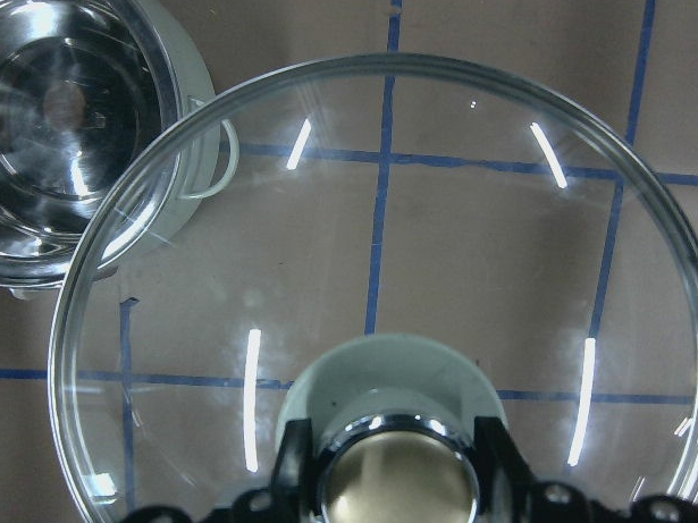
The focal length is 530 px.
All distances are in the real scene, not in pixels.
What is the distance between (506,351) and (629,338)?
12.5 cm

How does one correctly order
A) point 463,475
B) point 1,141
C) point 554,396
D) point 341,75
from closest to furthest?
point 463,475 → point 341,75 → point 1,141 → point 554,396

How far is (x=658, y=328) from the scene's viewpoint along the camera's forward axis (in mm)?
537

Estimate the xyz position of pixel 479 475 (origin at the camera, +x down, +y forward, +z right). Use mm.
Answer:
(59, 145, 36)

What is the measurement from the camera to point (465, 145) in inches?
19.82

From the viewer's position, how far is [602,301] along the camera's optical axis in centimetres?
54.3

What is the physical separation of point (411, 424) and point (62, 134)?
17.34 inches

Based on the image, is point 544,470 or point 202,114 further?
point 544,470

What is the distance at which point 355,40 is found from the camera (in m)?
0.48

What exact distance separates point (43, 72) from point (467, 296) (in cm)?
43.5

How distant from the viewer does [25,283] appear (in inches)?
15.16

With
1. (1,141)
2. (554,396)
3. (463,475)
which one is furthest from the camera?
(554,396)

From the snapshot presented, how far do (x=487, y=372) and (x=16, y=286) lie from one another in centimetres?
43.5

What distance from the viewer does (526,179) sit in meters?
0.51

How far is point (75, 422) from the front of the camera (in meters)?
0.20

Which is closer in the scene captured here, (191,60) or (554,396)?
(191,60)

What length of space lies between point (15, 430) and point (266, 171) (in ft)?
1.23

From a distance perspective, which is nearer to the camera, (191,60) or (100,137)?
(191,60)

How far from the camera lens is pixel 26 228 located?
0.44 meters

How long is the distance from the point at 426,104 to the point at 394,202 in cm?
9.6

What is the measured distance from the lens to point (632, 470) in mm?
506

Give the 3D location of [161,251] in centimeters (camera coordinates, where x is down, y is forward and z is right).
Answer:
(-1.0, 50.0, -17.7)

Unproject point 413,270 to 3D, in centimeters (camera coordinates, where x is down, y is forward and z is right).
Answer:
(0.9, 52.9, 6.5)
